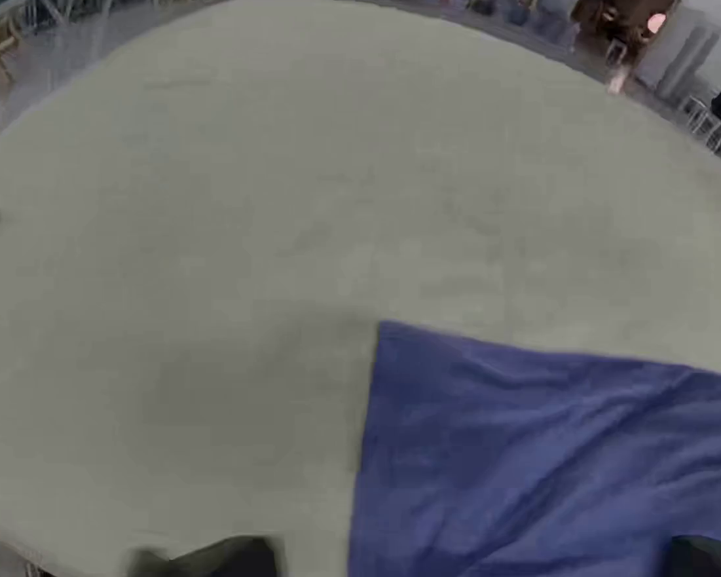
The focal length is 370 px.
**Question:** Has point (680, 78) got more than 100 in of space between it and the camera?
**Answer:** yes

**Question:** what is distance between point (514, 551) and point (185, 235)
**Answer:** roughly 14.1 in

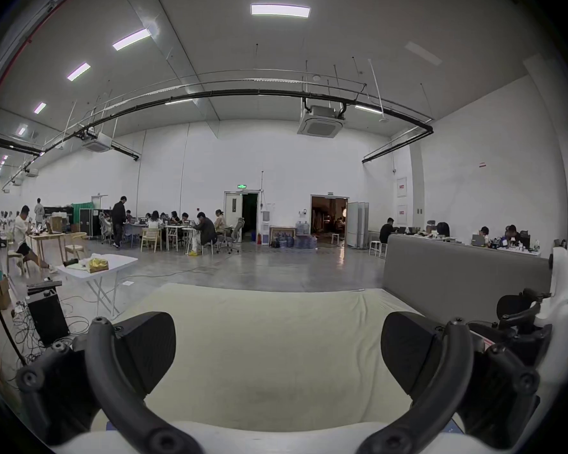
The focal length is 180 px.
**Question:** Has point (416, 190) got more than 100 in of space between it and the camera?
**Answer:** yes

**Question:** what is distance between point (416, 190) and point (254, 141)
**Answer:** roughly 283.4 in

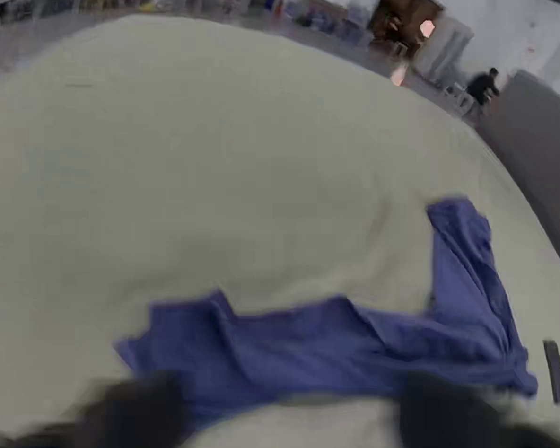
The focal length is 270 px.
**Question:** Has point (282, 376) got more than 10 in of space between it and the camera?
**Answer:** no

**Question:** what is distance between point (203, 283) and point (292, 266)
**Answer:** roughly 3.8 in

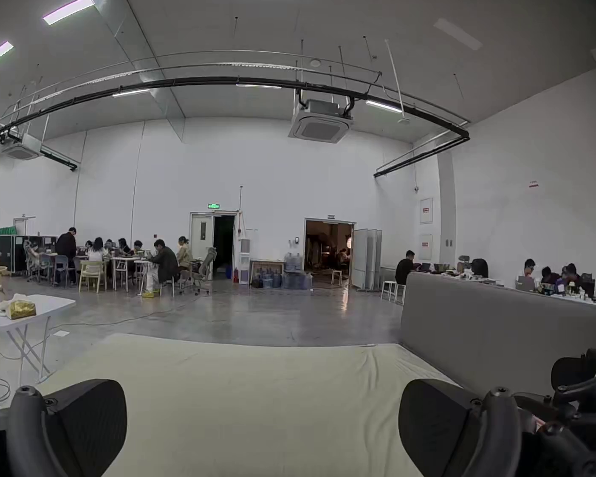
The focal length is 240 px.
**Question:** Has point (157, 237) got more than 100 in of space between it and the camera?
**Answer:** yes

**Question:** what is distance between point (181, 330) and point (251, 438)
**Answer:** roughly 101.9 in

